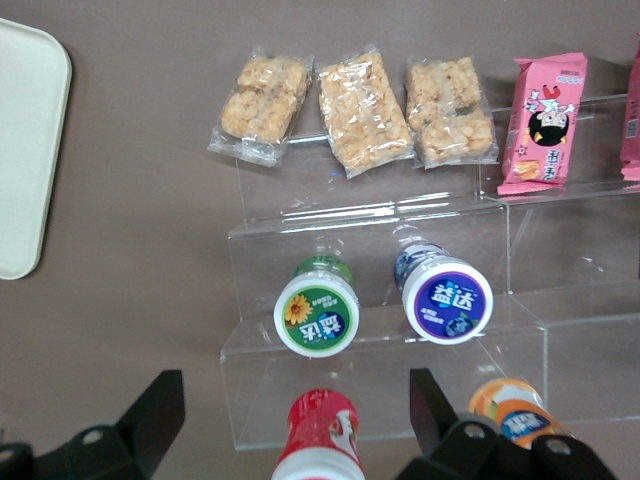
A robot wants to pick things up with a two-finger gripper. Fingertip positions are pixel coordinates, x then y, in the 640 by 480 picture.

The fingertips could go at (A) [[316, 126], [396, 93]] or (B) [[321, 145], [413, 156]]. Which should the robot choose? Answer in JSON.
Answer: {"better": "A", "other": "blocked"}

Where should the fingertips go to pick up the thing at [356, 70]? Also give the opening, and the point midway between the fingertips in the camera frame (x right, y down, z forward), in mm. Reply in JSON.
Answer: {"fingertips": [[328, 158], [401, 97]], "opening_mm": 90, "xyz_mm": [39, -108, 371]}

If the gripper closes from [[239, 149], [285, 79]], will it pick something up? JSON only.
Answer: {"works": false, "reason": "too_narrow"}

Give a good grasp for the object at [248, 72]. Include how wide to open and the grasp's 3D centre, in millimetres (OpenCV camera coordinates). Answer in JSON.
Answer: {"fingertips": [[223, 91], [308, 121]], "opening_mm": 88, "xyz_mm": [-57, -131, 377]}

